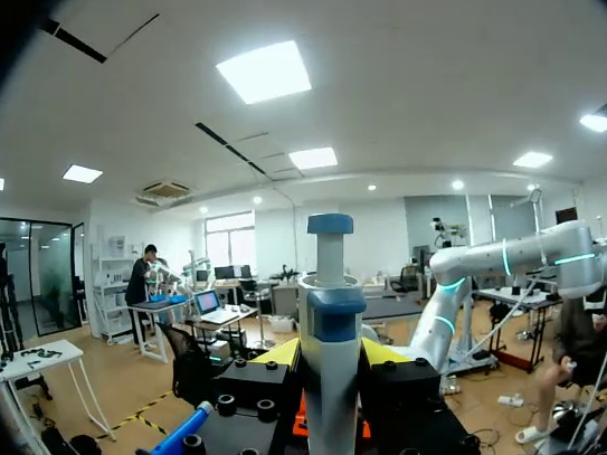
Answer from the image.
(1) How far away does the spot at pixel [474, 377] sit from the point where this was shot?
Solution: about 4.8 feet
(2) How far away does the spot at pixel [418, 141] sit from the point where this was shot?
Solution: about 8.8 feet
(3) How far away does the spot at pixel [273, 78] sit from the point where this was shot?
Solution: about 5.0 feet
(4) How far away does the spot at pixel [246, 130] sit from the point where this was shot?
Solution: about 7.8 feet
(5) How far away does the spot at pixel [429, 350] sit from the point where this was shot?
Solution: about 1.4 feet
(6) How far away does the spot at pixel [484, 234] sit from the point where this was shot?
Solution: about 15.4 feet
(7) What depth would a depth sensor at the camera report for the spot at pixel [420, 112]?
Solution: about 6.7 feet
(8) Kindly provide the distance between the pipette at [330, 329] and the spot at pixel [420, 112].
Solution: about 8.6 feet
